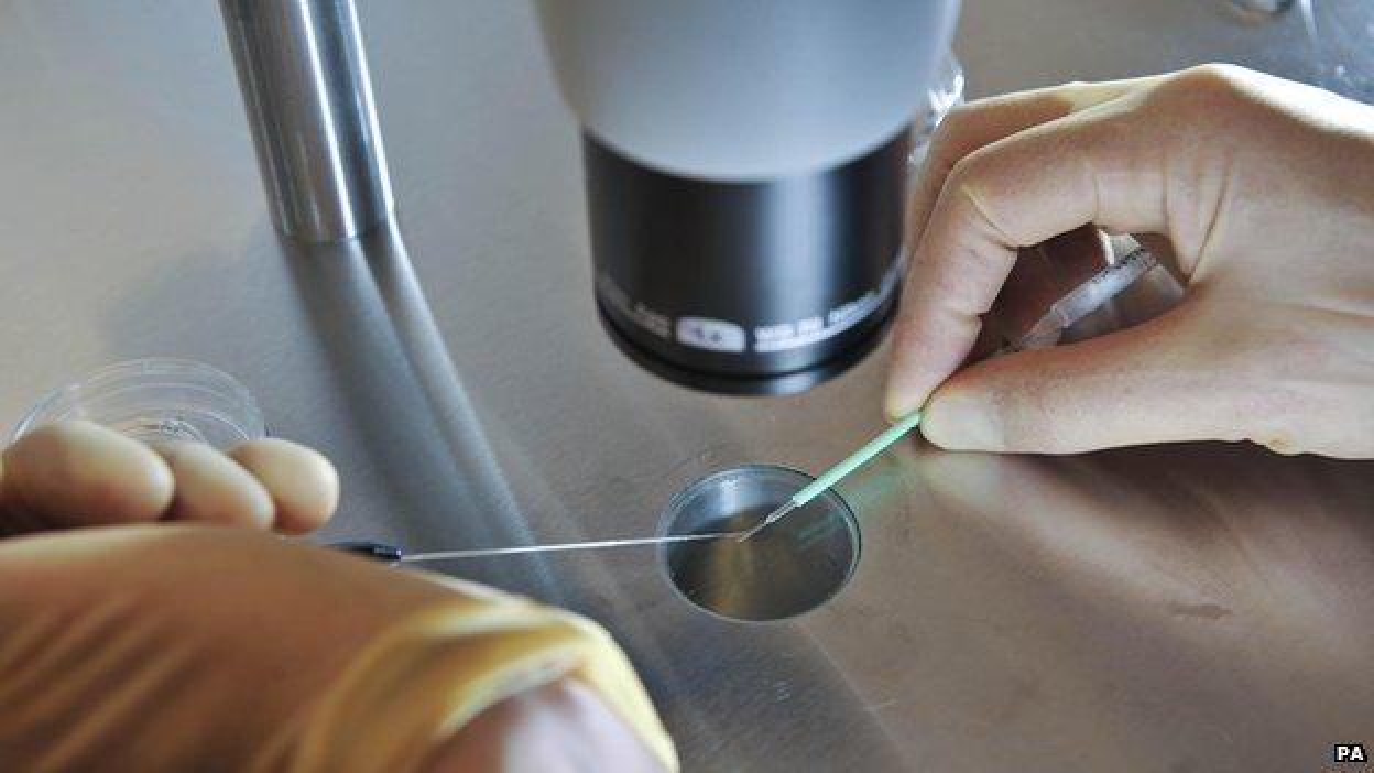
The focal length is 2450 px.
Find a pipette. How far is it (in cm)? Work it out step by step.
Position in the image: (520, 549)
Edge pixels: (335, 549), (740, 531)
Apparent size = sqrt((740 - 335)^2 + (549 - 531)^2) = 405 px
Actual size: about 7.3 cm
Distance from the camera = focal length * actual size / apparent size = 2450 * 7.3 / 405 = 44.2 cm
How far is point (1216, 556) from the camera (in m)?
0.453
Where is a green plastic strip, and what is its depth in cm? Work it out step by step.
Position in the image: (857, 459)
Edge pixels: (793, 503), (919, 415)
Apparent size = sqrt((919 - 793)^2 + (503 - 415)^2) = 154 px
Actual size: about 2.9 cm
Distance from the camera = focal length * actual size / apparent size = 2450 * 2.9 / 154 = 46.1 cm
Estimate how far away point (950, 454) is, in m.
0.470
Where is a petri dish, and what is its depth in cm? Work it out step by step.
Position in the image: (157, 404)
Edge pixels: (40, 399), (260, 410)
Apparent size = sqrt((260 - 40)^2 + (410 - 399)^2) = 220 px
Actual size: about 4.3 cm
Distance from the camera = focal length * actual size / apparent size = 2450 * 4.3 / 220 = 47.9 cm
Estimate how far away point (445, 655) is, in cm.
32.4
